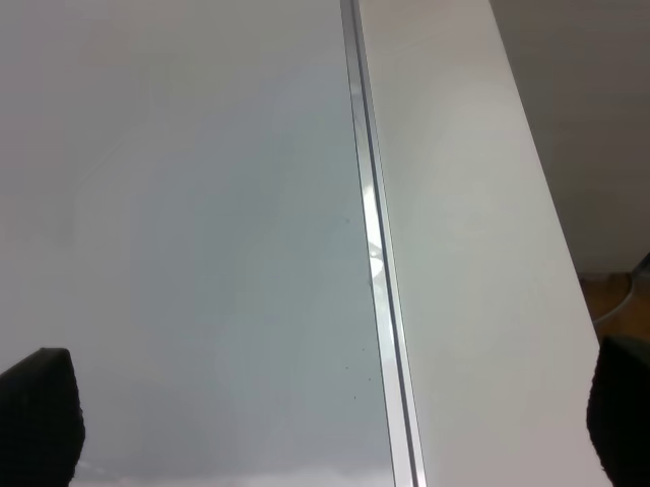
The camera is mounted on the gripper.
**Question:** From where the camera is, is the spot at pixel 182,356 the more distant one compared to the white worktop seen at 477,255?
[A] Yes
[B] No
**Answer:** B

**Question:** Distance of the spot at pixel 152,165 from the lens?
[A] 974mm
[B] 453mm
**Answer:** B

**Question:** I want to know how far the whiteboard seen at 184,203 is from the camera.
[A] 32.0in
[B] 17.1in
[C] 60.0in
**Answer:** B

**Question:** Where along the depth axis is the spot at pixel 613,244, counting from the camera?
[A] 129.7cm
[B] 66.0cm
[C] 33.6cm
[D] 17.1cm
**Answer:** A

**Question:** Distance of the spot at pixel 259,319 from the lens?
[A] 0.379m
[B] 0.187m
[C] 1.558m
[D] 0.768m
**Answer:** A

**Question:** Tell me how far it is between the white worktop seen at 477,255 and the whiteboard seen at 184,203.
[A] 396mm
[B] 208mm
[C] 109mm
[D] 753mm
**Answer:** B

